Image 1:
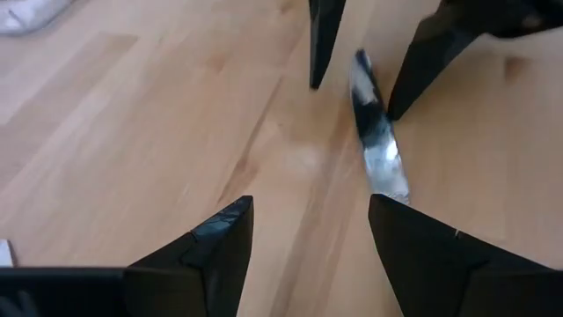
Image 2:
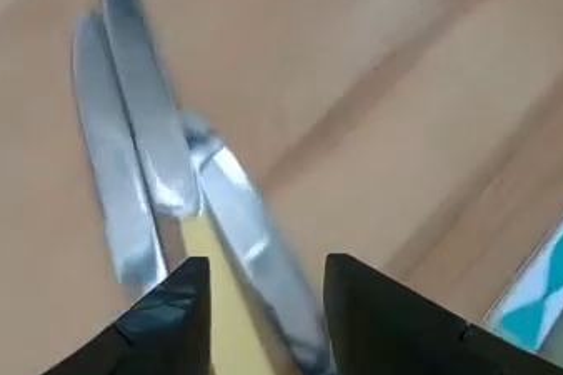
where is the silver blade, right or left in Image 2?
left
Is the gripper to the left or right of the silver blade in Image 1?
left
